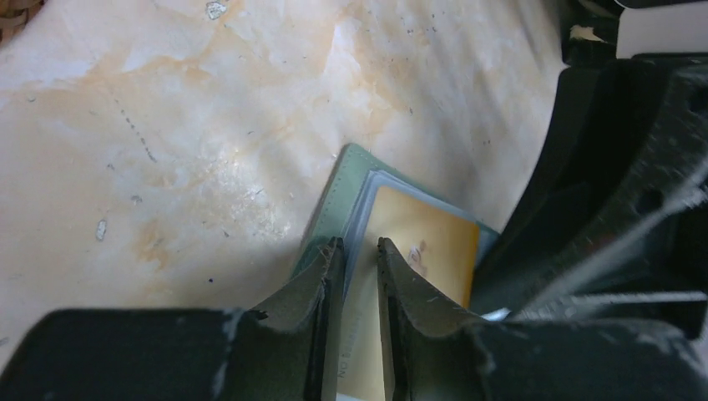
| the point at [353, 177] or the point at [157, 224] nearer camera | The point at [157, 224] |
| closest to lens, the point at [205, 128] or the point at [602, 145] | The point at [205, 128] |
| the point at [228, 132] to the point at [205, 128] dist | 8 millimeters |
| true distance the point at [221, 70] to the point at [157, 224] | 59 millimeters |
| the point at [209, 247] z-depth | 125 millimeters |
